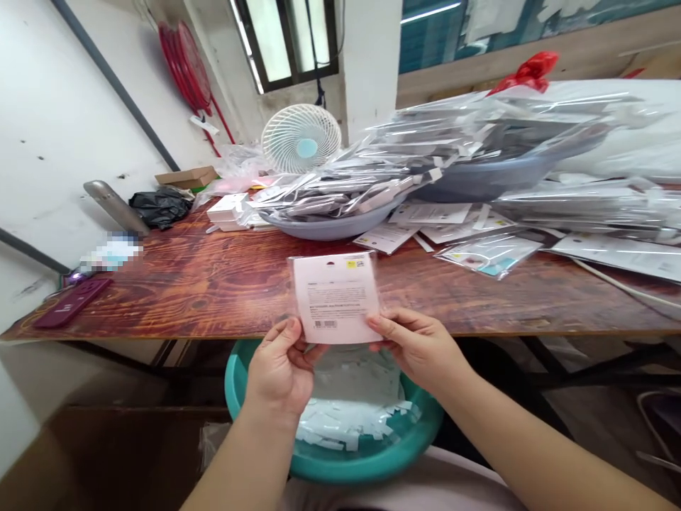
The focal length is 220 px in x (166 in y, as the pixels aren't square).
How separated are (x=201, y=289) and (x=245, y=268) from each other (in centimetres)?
11.0

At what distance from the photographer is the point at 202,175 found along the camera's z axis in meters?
0.812

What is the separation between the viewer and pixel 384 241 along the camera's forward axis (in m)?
0.486

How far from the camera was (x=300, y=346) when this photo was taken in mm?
280

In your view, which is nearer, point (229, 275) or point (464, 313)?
point (464, 313)

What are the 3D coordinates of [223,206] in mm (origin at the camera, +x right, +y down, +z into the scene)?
(-346, -195, 602)

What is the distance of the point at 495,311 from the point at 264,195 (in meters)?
0.507

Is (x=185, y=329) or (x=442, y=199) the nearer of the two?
(x=185, y=329)

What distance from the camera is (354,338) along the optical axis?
0.256 meters

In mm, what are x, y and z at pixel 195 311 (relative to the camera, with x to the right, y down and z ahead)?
(-271, 142, 370)

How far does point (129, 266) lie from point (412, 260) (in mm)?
730

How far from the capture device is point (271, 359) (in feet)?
0.718

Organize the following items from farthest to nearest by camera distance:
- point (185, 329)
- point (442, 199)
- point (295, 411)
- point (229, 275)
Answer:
1. point (442, 199)
2. point (229, 275)
3. point (185, 329)
4. point (295, 411)

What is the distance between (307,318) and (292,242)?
1.088 ft

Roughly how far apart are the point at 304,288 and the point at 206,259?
0.397m

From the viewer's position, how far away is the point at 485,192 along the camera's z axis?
537mm

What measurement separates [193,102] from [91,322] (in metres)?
1.519

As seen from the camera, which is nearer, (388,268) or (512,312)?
(512,312)

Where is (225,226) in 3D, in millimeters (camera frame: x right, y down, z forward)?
(-346, -118, 617)

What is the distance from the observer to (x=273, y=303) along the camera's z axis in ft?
1.249

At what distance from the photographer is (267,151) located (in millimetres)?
559

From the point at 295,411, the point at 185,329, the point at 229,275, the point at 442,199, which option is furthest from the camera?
the point at 442,199

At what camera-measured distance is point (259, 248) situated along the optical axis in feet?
1.755
